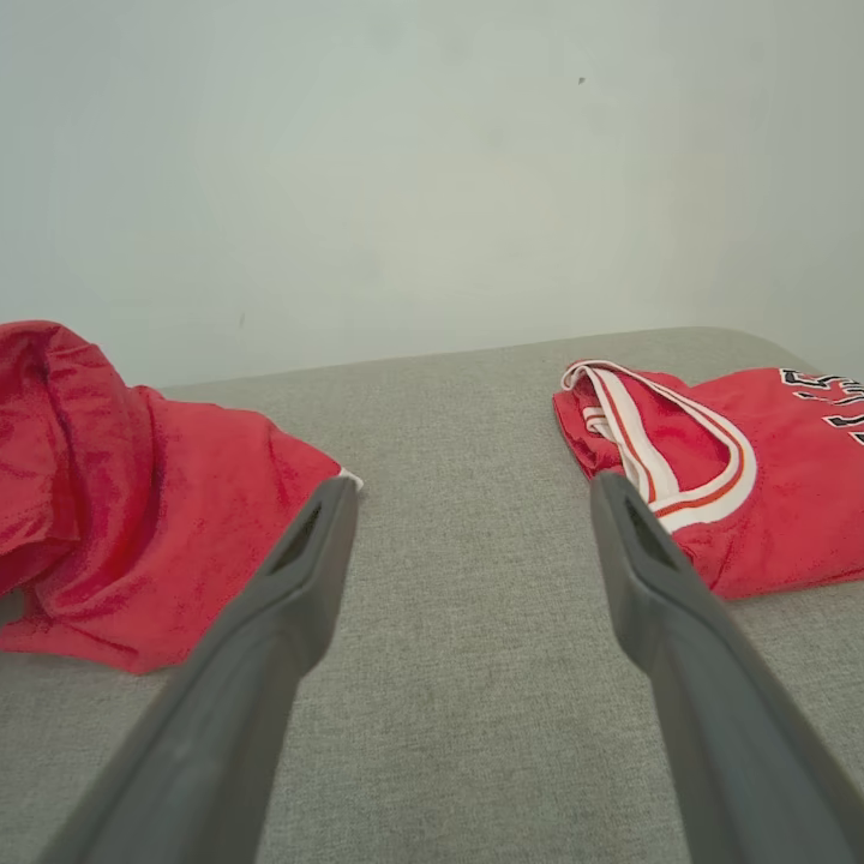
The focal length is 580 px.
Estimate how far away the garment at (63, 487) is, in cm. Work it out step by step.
Physical size: about 12.4 cm
Opposite edges: (25, 650), (97, 348)
Apparent size = sqrt((97 - 25)^2 + (650 - 348)^2) = 310 px
Depth = focal length * physical size / apparent size = 580 * 12.4 / 310 = 23.2 cm
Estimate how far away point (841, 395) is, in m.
0.350
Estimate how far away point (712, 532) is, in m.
0.228
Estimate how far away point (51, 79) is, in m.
0.502
